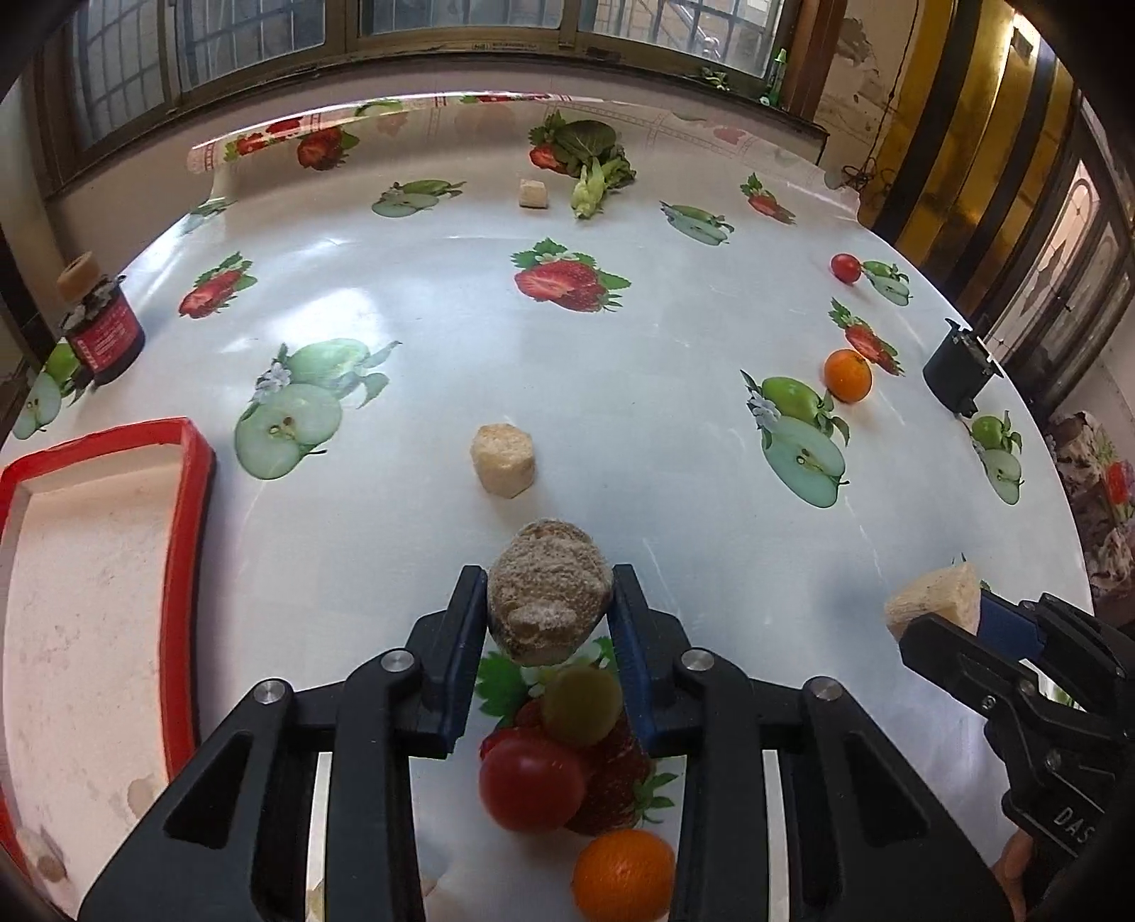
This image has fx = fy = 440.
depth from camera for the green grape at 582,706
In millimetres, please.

About 116 millimetres.

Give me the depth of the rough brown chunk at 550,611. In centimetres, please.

About 10.3 centimetres from the camera.

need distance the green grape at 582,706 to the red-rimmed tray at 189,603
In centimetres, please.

Looks like 14.8 centimetres.

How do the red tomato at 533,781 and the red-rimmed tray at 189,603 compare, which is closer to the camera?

That would be the red tomato.

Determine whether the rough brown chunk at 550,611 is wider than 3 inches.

No.

